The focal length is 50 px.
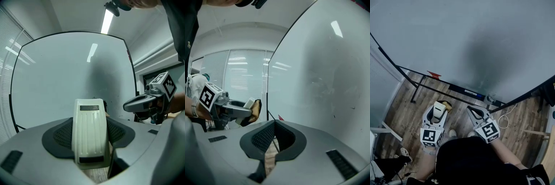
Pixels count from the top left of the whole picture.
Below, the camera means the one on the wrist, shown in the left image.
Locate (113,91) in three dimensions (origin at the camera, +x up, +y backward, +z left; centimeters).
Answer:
(1.1, -36.3, -14.2)

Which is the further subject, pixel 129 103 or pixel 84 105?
pixel 129 103

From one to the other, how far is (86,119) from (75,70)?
0.32m

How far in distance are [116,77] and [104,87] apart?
120 millimetres

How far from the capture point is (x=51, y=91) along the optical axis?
0.29 m

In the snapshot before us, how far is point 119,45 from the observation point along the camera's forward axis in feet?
1.33

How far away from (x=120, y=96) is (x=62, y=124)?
39.4 centimetres

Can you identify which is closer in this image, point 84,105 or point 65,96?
point 84,105

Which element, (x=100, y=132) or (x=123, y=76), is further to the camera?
(x=123, y=76)

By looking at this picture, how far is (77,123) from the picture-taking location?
2.99 inches

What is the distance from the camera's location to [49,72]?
28.5 centimetres

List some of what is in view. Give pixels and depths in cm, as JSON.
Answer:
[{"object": "cream eraser", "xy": [90, 134], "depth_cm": 7.1}]

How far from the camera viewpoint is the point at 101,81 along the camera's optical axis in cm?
35.1

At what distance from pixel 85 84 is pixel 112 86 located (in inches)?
7.33

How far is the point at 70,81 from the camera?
31.4cm

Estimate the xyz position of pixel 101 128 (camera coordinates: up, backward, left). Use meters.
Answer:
(-0.055, -0.074, -0.014)

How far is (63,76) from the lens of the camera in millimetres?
305

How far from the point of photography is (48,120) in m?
0.27
